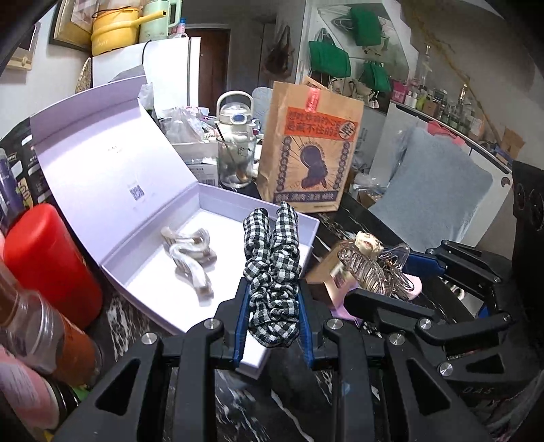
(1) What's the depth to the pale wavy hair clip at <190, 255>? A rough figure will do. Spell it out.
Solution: Twenty-six centimetres
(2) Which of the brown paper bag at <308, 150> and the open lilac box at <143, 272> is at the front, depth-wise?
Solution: The open lilac box
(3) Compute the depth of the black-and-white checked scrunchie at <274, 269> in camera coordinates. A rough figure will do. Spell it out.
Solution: Eleven centimetres
